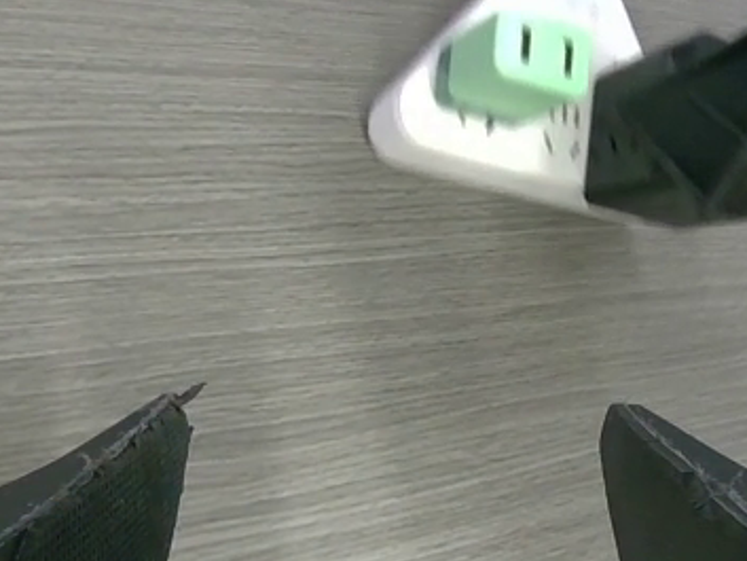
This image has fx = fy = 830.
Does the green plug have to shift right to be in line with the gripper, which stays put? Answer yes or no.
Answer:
no
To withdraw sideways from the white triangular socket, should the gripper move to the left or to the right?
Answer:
left
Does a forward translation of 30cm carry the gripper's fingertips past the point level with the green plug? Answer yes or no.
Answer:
yes
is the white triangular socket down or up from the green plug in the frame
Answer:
down
